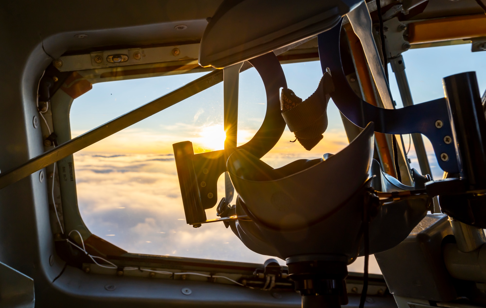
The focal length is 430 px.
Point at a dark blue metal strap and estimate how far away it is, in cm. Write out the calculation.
Pixel: (388, 117)
Endpoints: (318, 56), (458, 168)
Apparent size = sqrt((458 - 318)^2 + (168 - 56)^2) = 179 px
Physical size: about 21.0 cm
Depth = focal length * physical size / apparent size = 430 * 21.0 / 179 = 50.4 cm
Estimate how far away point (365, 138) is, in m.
0.421
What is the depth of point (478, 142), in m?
0.449
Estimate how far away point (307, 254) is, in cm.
44.4
